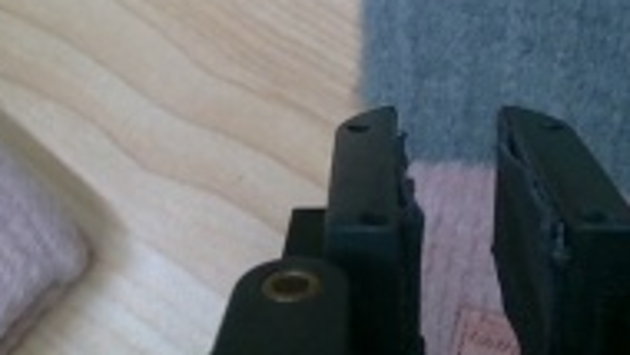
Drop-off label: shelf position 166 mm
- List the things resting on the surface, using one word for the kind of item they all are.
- Fabrics
- Can you estimate how far the surface at x=91, y=210 is from the point at x=465, y=330? Use a full sentence.
- Taking depth into account, the point at x=465, y=330 and the surface at x=91, y=210 are 93 mm apart.
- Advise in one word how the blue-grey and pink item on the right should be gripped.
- Gently
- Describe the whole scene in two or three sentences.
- Two black gripper jaws reach over a light surface with a wood grain. On the right is a blue-grey and pink piece of fabric with a small pink label, and part of another pinkish piece of fabric shows at the left edge.
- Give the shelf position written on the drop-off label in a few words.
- 166 mm
